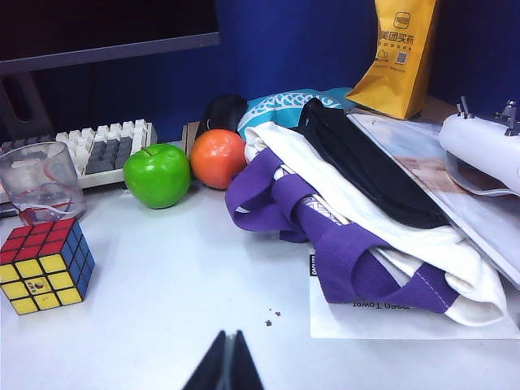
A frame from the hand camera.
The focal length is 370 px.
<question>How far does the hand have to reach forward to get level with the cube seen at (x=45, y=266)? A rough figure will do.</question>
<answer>17 centimetres.</answer>
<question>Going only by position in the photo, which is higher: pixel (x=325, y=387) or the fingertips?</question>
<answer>The fingertips.</answer>
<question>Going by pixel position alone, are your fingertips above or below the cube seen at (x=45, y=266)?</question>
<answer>Below.</answer>
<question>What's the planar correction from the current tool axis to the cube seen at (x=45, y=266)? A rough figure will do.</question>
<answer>Left: 18 centimetres, down: 13 centimetres.</answer>
